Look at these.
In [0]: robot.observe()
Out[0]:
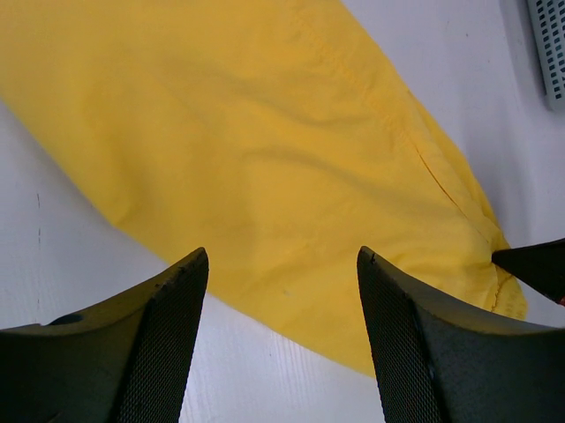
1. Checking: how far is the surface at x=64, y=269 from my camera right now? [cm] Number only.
24.9
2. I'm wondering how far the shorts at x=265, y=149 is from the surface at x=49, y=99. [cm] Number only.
16.3
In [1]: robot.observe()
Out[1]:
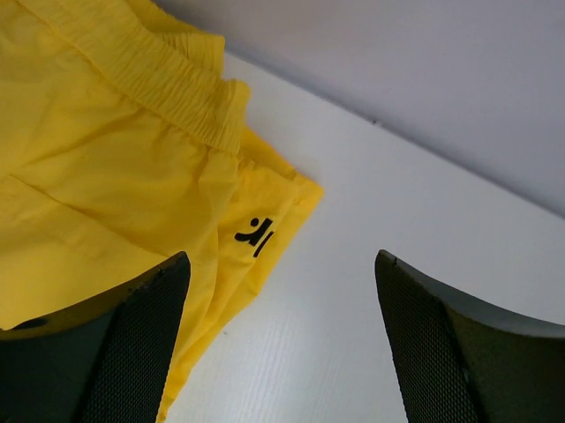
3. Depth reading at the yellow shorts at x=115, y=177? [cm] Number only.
22.6
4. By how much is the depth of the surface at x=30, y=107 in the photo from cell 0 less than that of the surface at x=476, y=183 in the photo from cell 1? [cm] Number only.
13.6
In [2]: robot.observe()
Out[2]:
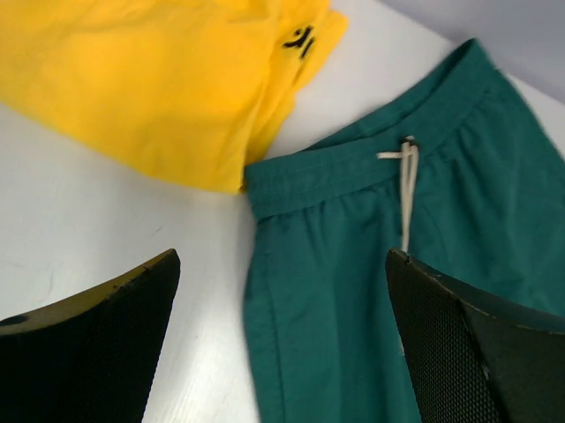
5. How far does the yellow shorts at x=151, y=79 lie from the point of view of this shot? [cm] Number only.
27.7
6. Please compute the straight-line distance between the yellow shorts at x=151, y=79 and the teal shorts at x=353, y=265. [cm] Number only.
23.9
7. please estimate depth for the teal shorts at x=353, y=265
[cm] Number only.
32.6
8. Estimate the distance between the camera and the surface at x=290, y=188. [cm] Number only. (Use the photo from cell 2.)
30.6
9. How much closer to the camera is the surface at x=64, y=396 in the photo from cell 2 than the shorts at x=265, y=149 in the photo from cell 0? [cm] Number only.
22.3
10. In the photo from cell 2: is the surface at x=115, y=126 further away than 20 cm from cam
yes
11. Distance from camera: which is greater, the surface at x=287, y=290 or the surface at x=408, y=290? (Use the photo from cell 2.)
surface at x=287, y=290
